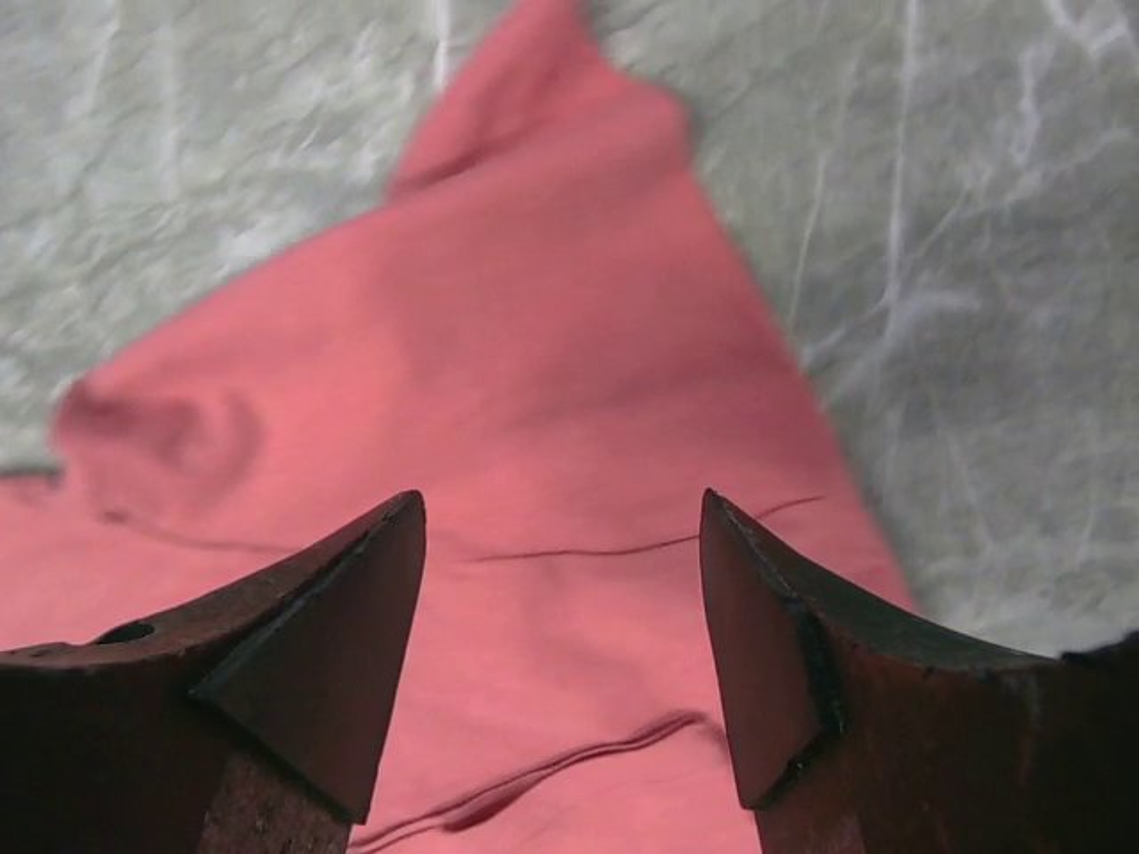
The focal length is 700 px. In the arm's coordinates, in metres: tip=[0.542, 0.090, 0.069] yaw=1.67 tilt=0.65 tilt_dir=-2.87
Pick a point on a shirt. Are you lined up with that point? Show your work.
Shirt: at (534, 392)
Spot straight below the gripper: (590, 447)
Gap right in the picture ≈ -0.015 m
Gap up in the picture ≈ 0.015 m
Picture right, in the arm's axes = (cos(yaw), sin(yaw)) = (cos(1.67), sin(1.67)) = (-0.099, 0.995)
Picture up, in the arm's axes = (-sin(yaw), cos(yaw)) = (-0.995, -0.099)
Move = gap right · picture right + gap up · picture up = -0.015 · (-0.099, 0.995) + 0.015 · (-0.995, -0.099) = (-0.013, -0.016) m
Target = tip + move = (0.542, 0.090) + (-0.013, -0.016) = (0.529, 0.074) m
Length of the move = √((-0.013)² + (-0.016)²) = 0.021 m
Lined up (within 0.02 m)? 0.021 ≥ 0.02, so no
